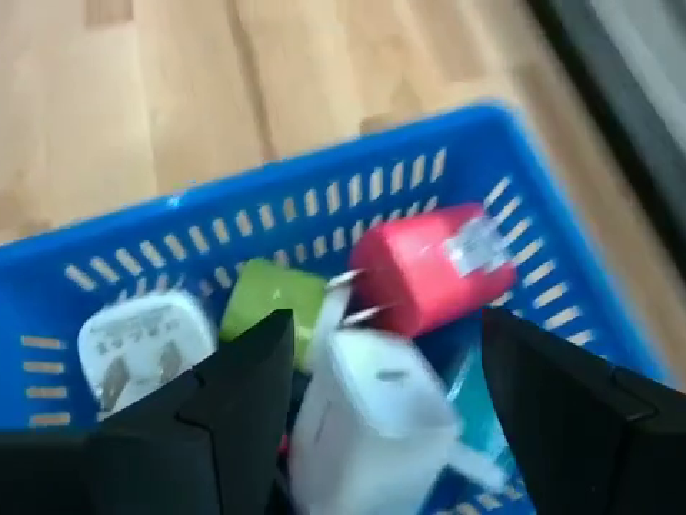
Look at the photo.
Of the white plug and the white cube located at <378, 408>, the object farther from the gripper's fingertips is the white plug.
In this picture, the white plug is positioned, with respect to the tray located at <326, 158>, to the left.
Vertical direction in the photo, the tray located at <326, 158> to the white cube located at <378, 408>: down.
